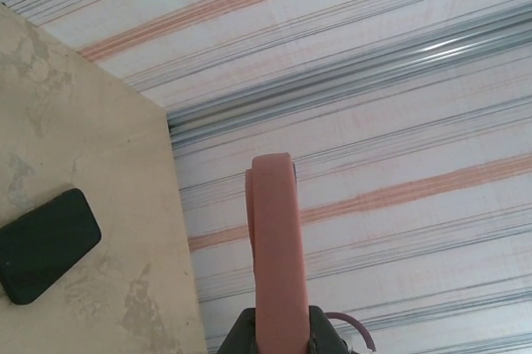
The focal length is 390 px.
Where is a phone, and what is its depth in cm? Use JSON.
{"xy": [29, 252], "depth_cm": 37.9}
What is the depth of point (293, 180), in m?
0.10
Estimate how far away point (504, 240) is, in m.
0.70
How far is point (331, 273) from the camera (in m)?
0.76
